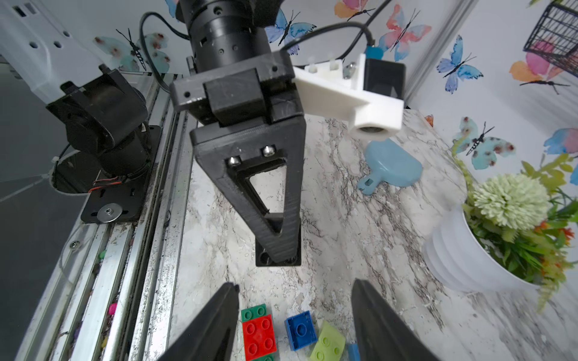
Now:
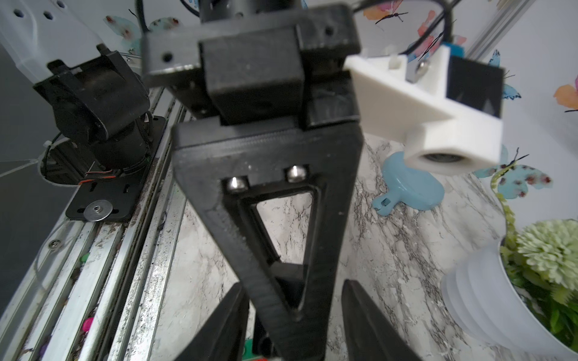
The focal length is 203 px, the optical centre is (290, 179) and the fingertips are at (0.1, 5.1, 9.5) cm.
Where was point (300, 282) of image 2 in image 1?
[281, 219]
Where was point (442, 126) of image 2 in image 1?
[363, 109]
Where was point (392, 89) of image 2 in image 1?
[327, 89]
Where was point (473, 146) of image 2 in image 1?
[383, 121]
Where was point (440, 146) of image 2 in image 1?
[363, 122]
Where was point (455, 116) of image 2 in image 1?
[370, 102]
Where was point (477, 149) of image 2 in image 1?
[386, 122]
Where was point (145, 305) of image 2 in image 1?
[160, 290]
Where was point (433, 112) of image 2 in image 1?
[357, 100]
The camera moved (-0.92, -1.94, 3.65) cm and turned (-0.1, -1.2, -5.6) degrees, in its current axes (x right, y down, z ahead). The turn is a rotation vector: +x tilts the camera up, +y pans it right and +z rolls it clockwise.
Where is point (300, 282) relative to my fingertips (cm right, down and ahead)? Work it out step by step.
Same point in image 1: (281, 219)
Lens distortion: small
Corrected for the turn = (281, 219) rotated by (0.1, 1.2, 5.6) degrees = (281, 218)
Shift in y = 218 - 282 = -64 px
Pixels from centre = 218 - 179 = 39 px
Depth = (focal length * move down - pixels from centre * move ahead) / shift = (203 * (-1.94) - 39 * 3.65) / (-64) = (-393.82 - 142.35) / (-64) = -536.17 / (-64) = 8.4 cm
Right of the camera ~ 0.4 cm
Down from the camera ~ 4.0 cm
Offset = (right, down, depth) - fingertips = (0.4, 4.0, 8.4) - (0.1, 5.1, 9.5) = (0.3, -1.1, -1.1) cm
Is that point where the fingertips would close? maybe
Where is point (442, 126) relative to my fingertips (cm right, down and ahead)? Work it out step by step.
Same point in image 1: (363, 109)
Lens distortion: small
Corrected for the turn = (363, 109) rotated by (0.1, 1.2, 5.6) degrees = (374, 116)
Shift in x = 374 - 442 = -68 px
Pixels from centre = 374 - 290 = 84 px
Depth = (focal length * move right - pixels from centre * move ahead) / shift = (203 * (-0.92) - 84 * 3.65) / (-68) = (-186.76 - 306.6) / (-68) = -493.36 / (-68) = 7.3 cm
Right of the camera = (x - centre x) * depth / focal length = (442 - 290) * 7.3 / 203 = 5.5 cm
Down from the camera = (y - centre y) * depth / focal length = (126 - 179) * 7.3 / 203 = -1.9 cm
Offset = (right, down, depth) - fingertips = (5.5, -1.9, 7.3) - (0.1, 5.1, 9.5) = (5.4, -7.0, -2.2) cm
Is that point where the fingertips would close? no
